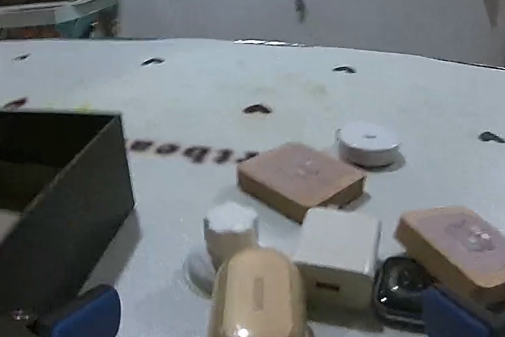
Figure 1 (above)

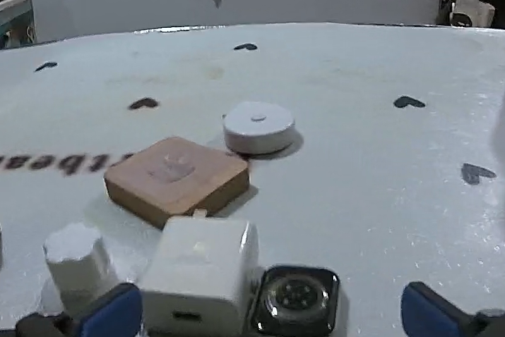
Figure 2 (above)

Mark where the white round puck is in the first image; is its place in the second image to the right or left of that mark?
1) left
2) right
1)
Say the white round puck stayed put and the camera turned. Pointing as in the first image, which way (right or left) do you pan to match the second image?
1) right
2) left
1)
